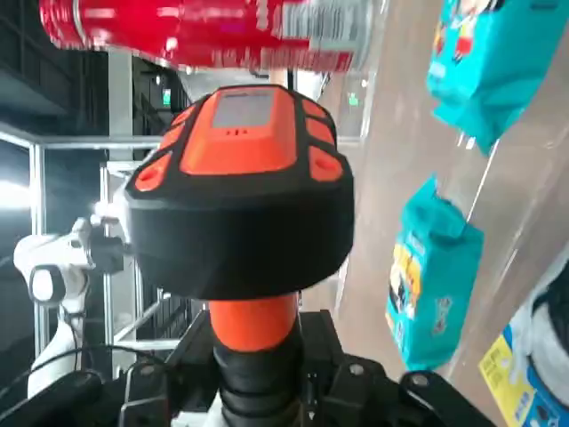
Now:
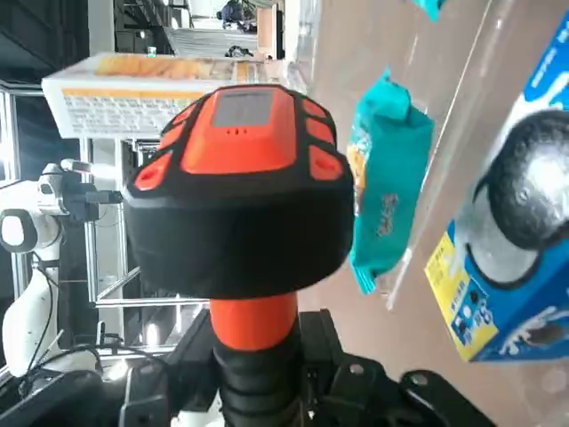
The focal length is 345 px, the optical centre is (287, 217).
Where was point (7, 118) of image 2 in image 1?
[36, 169]
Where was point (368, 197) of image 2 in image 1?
[423, 302]
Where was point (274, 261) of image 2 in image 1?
on the gripper
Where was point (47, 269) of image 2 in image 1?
[73, 321]
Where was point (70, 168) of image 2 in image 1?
[99, 223]
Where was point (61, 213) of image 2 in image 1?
[89, 266]
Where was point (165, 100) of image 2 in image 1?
hidden
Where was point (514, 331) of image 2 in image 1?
out of view
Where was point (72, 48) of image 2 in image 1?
[93, 97]
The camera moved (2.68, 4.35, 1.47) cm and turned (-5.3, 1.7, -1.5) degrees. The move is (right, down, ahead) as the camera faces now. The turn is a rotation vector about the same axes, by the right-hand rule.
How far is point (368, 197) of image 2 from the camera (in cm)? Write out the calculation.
In image 1: (423, 302)
Lens distortion: small
Without the rotation = (423, 302) rotated by (5.3, -1.7, 1.5) degrees = (407, 271)
Shift in y = 271 - 197 = 74 px
Pixels from centre = 271 - 217 = 54 px
Depth = (focal length × move down - pixels from centre × move ahead) / shift = (345 × 4.35 - 54 × 1.47) / 74 = (1500.75 - 79.38) / 74 = 1421.37 / 74 = 19.2 cm
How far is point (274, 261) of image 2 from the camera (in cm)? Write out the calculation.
In image 1: it moves with the camera, so can't triangulate
Estimated depth ≈ 7.5 cm
